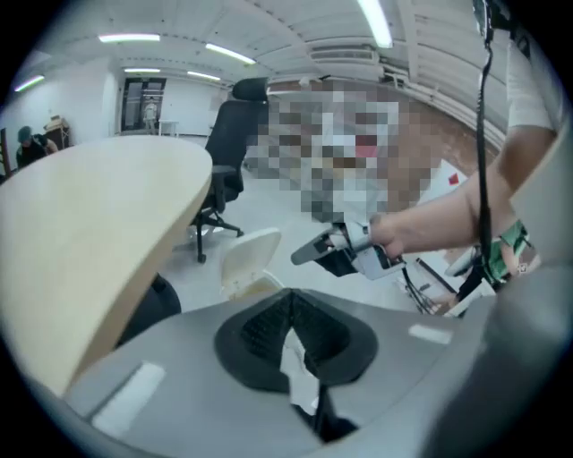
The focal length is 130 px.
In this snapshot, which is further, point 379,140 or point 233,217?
point 379,140

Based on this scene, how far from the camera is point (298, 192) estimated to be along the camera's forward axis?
93.76 inches

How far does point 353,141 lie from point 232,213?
202.7 cm

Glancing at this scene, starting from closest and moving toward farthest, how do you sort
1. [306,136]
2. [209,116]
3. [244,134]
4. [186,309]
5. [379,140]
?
[186,309] < [244,134] < [379,140] < [306,136] < [209,116]

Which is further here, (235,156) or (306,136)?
(306,136)

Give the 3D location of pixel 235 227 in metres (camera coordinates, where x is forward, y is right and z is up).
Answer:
(1.024, -0.400, -0.021)

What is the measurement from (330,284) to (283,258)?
42.5 centimetres

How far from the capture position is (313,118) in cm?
217.7

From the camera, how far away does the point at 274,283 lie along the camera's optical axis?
45.2 centimetres

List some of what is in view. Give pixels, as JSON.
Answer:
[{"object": "bin", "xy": [246, 262]}]

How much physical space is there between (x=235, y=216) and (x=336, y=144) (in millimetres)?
1933

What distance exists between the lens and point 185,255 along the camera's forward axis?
77.2 centimetres

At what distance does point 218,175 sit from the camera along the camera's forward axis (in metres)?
0.563

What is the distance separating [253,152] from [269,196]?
5.339 feet

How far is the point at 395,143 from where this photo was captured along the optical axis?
1.660 m

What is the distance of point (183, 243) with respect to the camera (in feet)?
2.725

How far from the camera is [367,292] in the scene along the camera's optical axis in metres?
1.000

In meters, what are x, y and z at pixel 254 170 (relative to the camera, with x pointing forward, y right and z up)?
(2.725, -0.682, 1.175)
